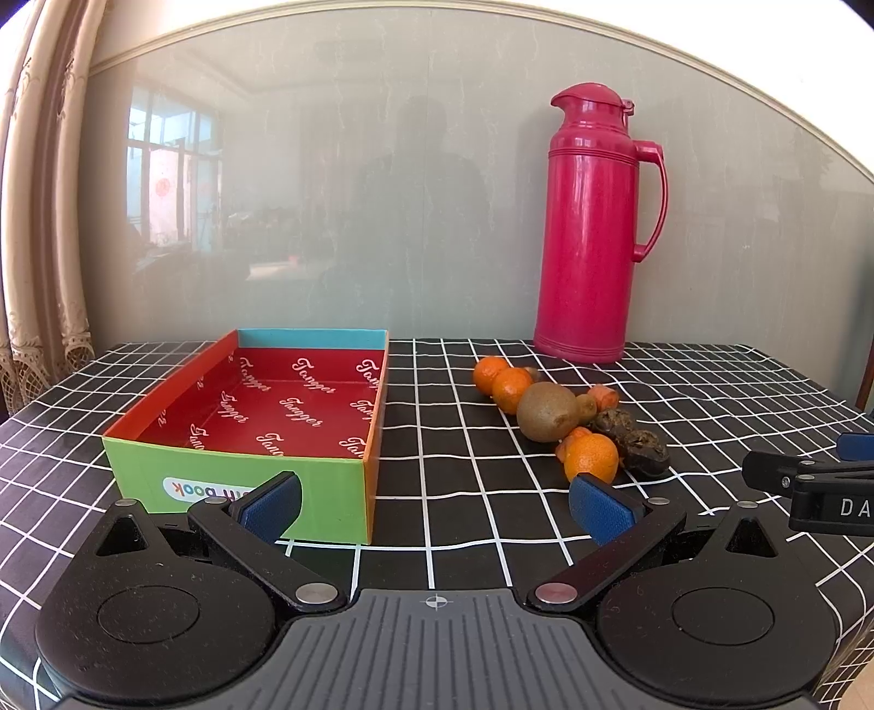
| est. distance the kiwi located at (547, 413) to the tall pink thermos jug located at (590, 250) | 11.3 inches |
